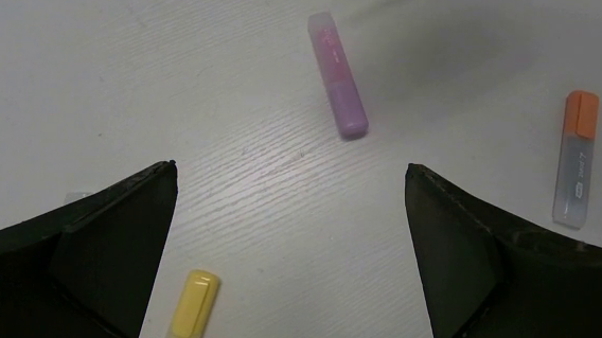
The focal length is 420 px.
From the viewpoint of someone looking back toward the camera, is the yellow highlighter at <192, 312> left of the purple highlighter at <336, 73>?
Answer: No
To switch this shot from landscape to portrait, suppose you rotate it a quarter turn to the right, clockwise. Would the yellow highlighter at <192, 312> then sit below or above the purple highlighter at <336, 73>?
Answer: Above
